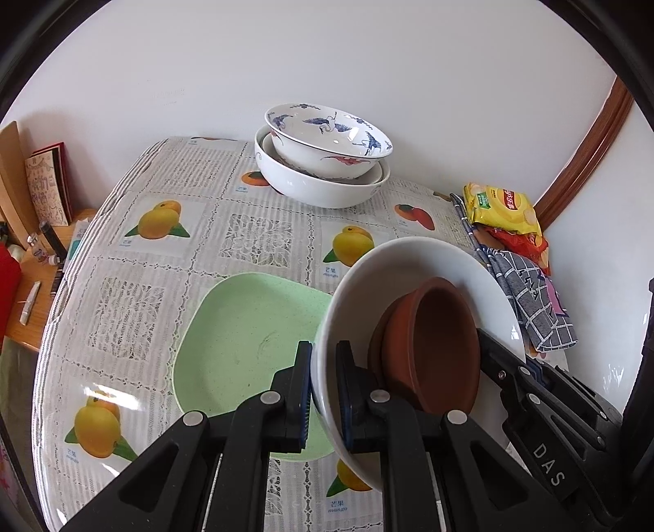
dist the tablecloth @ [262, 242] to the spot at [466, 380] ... 24.3 cm.
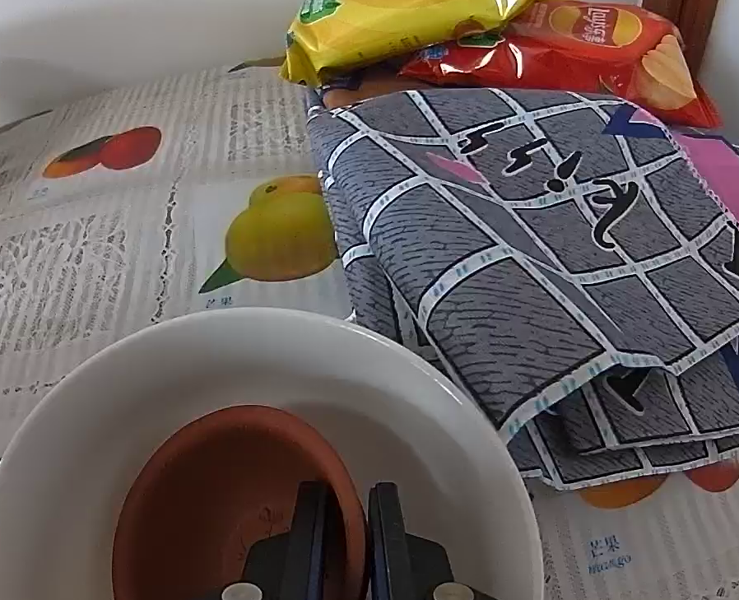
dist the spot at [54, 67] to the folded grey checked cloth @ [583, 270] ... 43.4 cm.
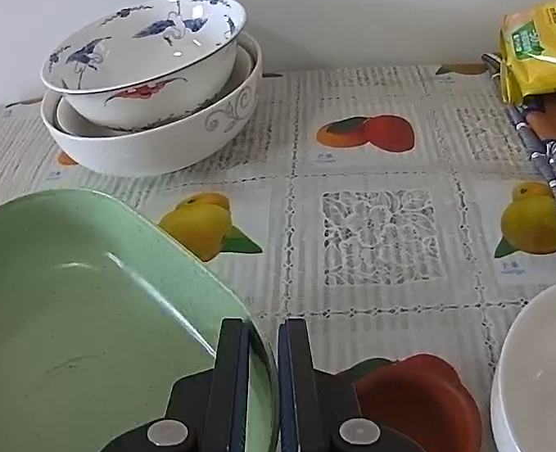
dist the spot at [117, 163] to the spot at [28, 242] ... 21.8 cm.
